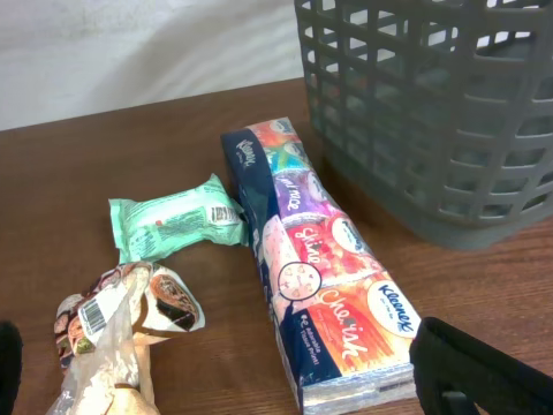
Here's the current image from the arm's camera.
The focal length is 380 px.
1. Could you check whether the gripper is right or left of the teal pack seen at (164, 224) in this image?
right
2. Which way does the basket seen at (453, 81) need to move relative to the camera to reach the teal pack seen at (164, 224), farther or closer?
farther
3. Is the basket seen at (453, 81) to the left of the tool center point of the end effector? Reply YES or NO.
NO
